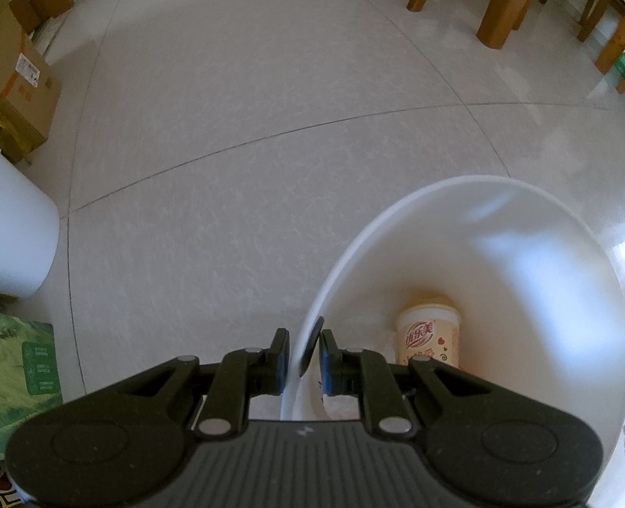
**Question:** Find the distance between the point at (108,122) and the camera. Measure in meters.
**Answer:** Estimated at 0.456 meters.

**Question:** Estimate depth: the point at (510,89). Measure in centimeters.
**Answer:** About 53.2 centimeters.

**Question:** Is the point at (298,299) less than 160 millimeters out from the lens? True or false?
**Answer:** false

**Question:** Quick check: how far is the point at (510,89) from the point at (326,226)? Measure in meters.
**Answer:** About 0.593 meters apart.

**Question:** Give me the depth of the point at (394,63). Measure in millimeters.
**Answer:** That's 518 millimeters.

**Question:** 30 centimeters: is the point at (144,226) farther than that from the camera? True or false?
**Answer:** true

